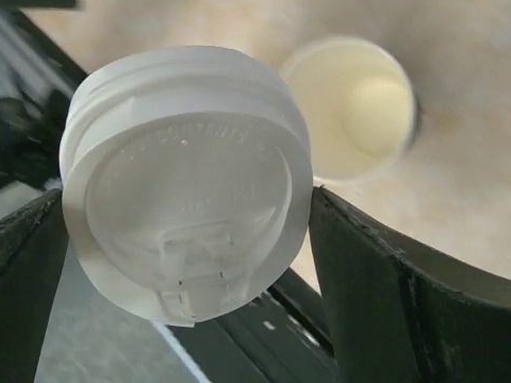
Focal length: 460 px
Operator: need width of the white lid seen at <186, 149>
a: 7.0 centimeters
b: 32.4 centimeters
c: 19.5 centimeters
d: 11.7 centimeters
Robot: a
